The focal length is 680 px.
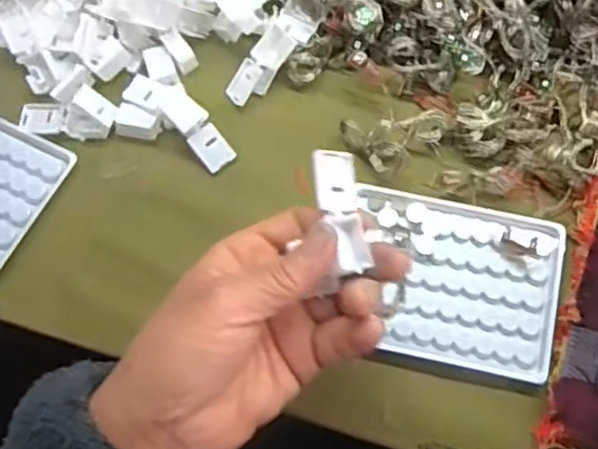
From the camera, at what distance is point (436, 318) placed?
1.247ft

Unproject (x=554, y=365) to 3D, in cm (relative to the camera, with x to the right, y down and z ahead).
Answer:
(14.1, 7.7, 36.2)

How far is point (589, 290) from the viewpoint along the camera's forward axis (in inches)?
14.60

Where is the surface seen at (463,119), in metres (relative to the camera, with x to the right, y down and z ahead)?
(0.102, -0.064, 0.405)

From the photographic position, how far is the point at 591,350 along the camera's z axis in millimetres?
358

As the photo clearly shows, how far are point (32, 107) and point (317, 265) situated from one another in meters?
0.252

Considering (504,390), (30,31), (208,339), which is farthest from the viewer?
(30,31)

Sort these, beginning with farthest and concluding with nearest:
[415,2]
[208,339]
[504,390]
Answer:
[415,2] → [504,390] → [208,339]

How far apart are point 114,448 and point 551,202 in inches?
10.83

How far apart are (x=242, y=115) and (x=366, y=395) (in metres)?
0.192

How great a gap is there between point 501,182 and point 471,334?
89 mm

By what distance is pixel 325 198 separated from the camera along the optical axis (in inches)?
11.85

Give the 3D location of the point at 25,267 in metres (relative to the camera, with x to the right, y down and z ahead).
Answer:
(-0.160, 0.025, 0.428)

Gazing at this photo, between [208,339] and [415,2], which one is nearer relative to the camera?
[208,339]

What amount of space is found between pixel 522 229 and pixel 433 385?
104 mm

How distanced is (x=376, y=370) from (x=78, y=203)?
0.208m

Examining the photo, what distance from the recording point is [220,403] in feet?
0.965

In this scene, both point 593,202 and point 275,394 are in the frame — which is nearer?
point 275,394

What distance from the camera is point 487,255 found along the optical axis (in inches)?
15.25

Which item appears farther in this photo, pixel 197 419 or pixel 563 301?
pixel 563 301

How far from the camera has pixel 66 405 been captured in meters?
0.287

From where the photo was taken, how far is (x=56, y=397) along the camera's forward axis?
0.294 m

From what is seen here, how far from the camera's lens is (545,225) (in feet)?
1.270
